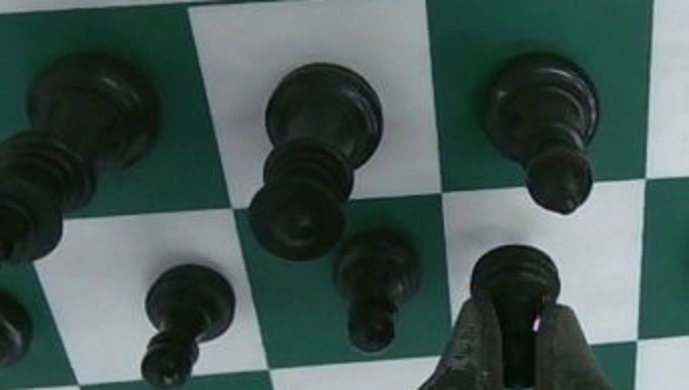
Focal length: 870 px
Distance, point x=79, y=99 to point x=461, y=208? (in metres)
0.064m.
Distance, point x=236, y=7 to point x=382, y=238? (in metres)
0.047m.
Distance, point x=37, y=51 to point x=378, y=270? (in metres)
0.065m.
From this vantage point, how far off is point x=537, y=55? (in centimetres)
14.0cm.
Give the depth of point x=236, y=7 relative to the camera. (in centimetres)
14.4cm.
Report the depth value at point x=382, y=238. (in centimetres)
15.9cm.
